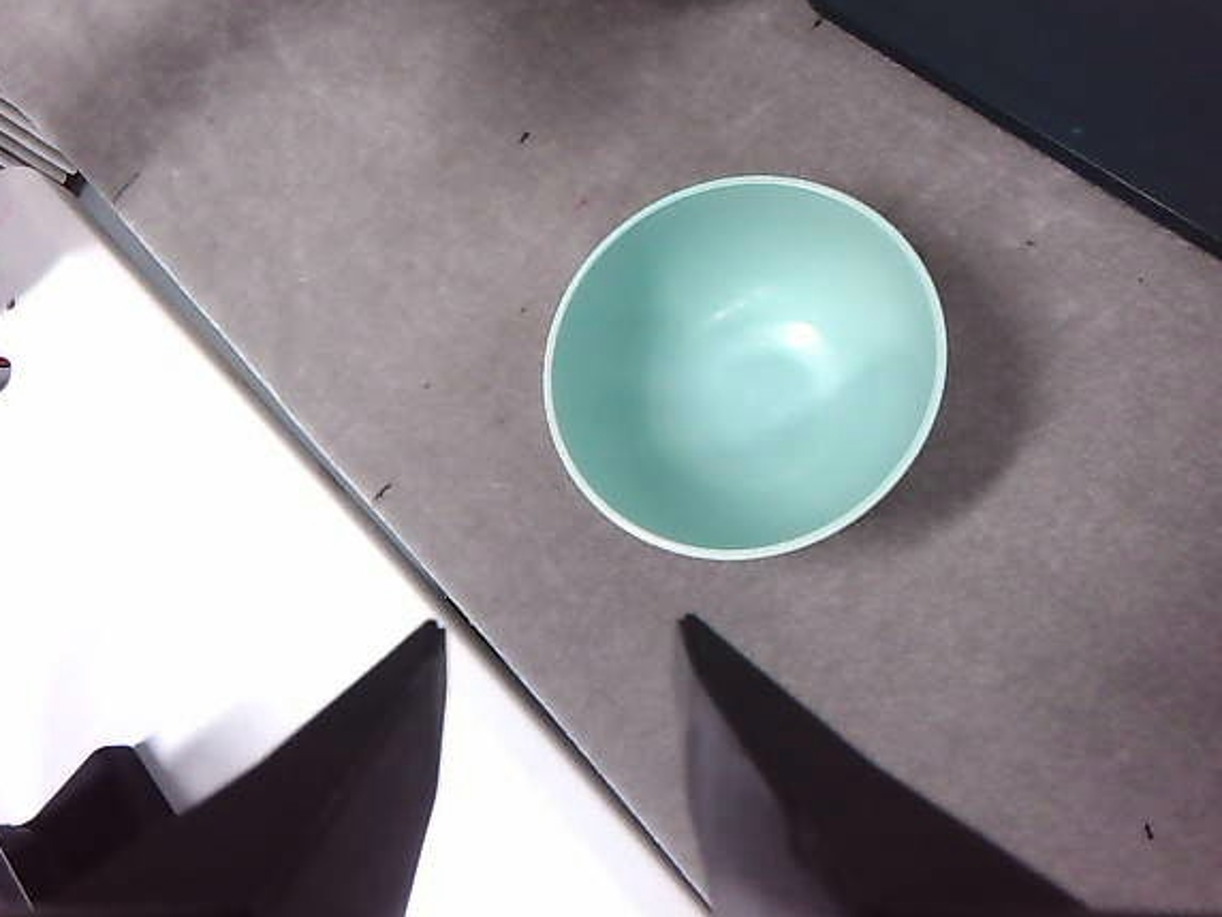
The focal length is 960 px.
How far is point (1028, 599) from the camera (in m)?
0.293
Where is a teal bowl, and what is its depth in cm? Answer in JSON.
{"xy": [744, 364], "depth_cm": 34.0}
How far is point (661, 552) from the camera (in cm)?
33.9
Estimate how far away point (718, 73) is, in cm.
37.8
